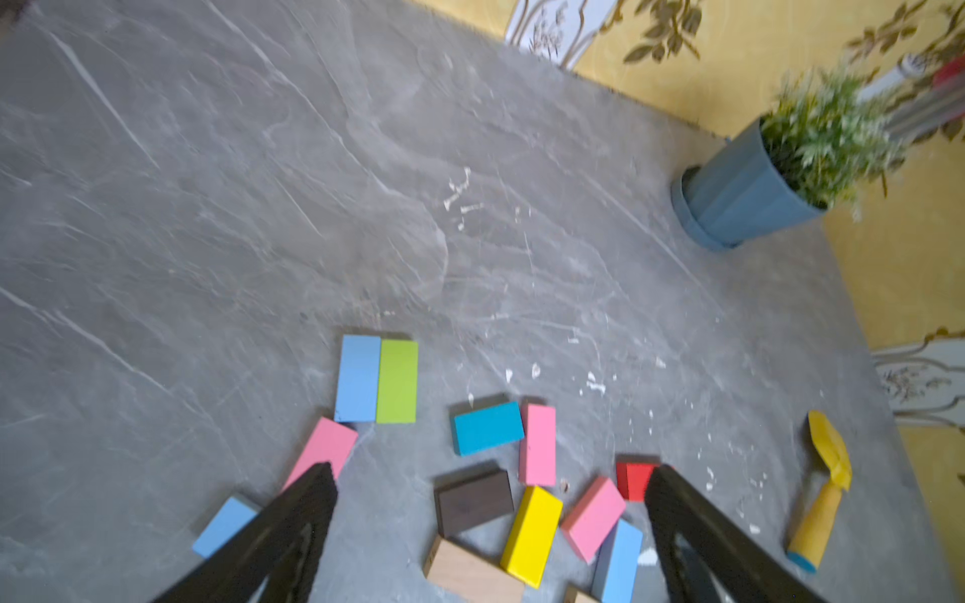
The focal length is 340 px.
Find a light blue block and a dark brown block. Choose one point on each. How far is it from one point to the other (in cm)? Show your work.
Light blue block: pixel (357, 398), depth ≈ 25.3 cm
Dark brown block: pixel (474, 501), depth ≈ 26.2 cm
Difference across the image ≈ 11.7 cm
Depth difference = 26.2 - 25.3 = 0.9 cm
Straight-line distance = sqrt(difference across the image^2 + depth difference^2) = sqrt(11.7^2 + 0.9^2) = 11.7 cm
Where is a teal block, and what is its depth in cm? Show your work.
Pixel: (487, 428)
Edge pixels: (453, 438), (521, 419)
Size in the image = sqrt((521 - 453)^2 + (438 - 419)^2) = 71 px
True size ≈ 6.1 cm
Depth = focal length * true size / size in the image = 340 * 6.1 / 71 = 29.2 cm
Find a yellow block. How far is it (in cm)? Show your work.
Pixel: (541, 507)
Edge pixels: (511, 529), (552, 542)
Size in the image = sqrt((552 - 511)^2 + (542 - 529)^2) = 43 px
True size ≈ 3.5 cm
Depth = focal length * true size / size in the image = 340 * 3.5 / 43 = 27.7 cm
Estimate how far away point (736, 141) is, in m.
0.423
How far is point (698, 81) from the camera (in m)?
0.558
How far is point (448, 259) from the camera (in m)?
0.336
